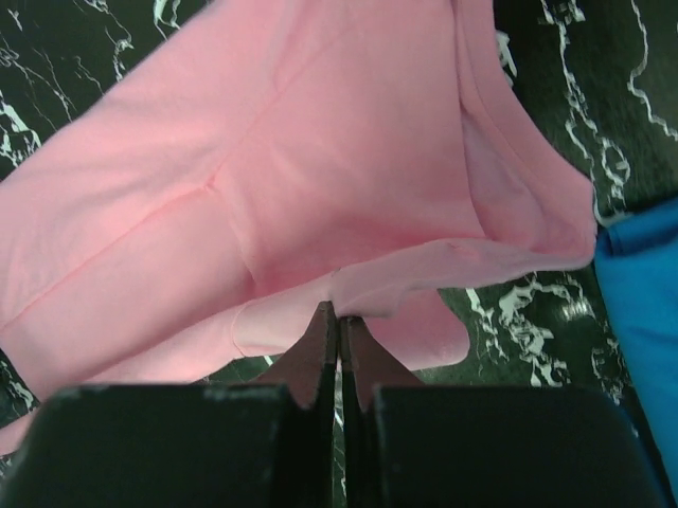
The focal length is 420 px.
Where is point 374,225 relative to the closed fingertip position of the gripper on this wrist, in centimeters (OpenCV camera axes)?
(2.3, -4.2, 13.6)

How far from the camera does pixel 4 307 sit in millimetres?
467

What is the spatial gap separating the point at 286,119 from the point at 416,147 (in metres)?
0.09

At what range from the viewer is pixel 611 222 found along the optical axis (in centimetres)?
24.3

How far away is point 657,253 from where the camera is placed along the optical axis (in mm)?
215

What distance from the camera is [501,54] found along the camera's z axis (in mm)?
230

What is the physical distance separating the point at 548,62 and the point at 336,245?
0.17 meters

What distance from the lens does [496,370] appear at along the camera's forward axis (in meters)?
0.30

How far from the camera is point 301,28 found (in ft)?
0.83

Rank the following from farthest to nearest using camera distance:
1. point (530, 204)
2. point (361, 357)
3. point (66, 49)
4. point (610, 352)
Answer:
point (66, 49), point (610, 352), point (530, 204), point (361, 357)

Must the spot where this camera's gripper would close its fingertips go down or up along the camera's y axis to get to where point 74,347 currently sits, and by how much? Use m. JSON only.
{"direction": "down", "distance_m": 0.080}

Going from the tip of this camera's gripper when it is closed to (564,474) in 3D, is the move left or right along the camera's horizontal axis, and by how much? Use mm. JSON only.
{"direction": "right", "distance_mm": 18}

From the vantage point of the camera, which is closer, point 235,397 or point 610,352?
point 235,397

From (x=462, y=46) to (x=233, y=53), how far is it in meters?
0.15

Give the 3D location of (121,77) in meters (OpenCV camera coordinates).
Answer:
(-0.172, -0.140, 0.317)

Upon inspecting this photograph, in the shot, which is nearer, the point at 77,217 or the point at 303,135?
the point at 303,135

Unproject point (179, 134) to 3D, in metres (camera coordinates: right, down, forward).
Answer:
(-0.123, -0.093, 0.310)

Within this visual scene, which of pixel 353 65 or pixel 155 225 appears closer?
pixel 353 65

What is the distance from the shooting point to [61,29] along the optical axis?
1.043 ft

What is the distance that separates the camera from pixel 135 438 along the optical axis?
3.2cm

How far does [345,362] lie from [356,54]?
0.712ft

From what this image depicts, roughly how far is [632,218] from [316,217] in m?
0.19

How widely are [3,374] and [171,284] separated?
13.95 inches

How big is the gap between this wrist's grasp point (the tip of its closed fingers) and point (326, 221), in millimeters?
152

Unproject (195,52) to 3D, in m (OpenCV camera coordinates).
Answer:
(-0.101, -0.142, 0.282)

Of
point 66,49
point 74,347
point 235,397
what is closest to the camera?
point 235,397

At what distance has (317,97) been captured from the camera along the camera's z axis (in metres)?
0.26
